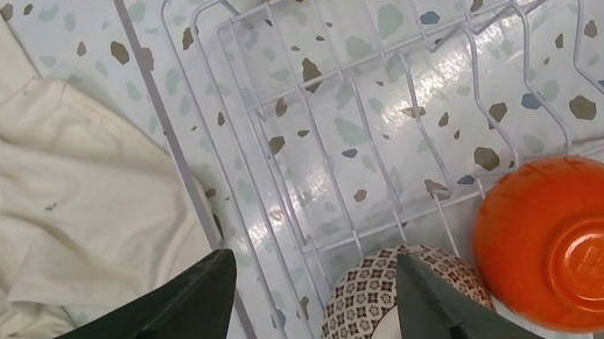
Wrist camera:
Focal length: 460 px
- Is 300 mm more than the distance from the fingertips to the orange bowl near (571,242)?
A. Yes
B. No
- A
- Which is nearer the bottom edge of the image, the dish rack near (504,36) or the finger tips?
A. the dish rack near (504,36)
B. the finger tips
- B
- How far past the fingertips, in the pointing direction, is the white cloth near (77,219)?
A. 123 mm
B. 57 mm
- A
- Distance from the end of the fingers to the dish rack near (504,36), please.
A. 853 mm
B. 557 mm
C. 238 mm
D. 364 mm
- C
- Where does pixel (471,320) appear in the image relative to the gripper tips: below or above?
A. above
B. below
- B
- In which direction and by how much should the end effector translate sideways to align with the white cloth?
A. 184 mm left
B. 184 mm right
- A
